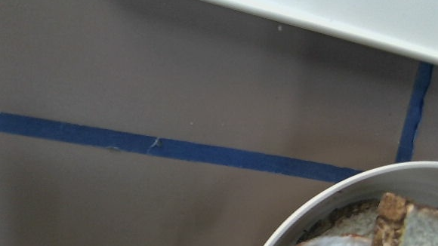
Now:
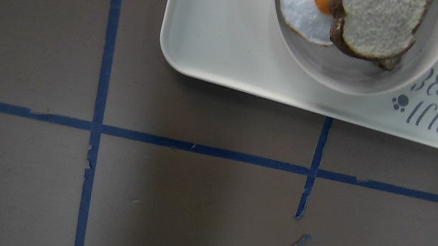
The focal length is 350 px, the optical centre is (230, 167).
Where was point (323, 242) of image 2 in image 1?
out of view
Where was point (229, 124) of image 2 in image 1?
[225, 94]
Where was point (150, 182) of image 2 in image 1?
[68, 224]
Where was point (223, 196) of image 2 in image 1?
[222, 243]
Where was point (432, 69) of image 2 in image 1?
out of view
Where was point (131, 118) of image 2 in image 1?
[15, 90]
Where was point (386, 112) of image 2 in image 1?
out of view
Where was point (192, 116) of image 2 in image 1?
[147, 80]
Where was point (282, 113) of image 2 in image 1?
[332, 66]
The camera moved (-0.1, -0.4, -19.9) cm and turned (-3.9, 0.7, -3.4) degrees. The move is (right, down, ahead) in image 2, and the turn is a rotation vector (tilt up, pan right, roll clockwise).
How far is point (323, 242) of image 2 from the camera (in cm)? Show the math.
In image 1: out of view, so can't triangulate
Estimated depth ~ 42.3 cm
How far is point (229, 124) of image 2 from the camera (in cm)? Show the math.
In image 1: (225, 94)
Lens distortion: small
Without the rotation = (225, 94) rotated by (3.9, -0.7, 3.4) degrees = (226, 68)
Shift in y = 68 - 124 = -56 px
Pixels from centre = 68 - 167 = -99 px
Depth = (focal length * move down - pixels from centre * move ahead) / shift = (350 * (-0.4) - (-99) * (-19.9)) / (-56) = (-140 - 1970.1) / (-56) = -2110.1 / (-56) = 37.7 cm
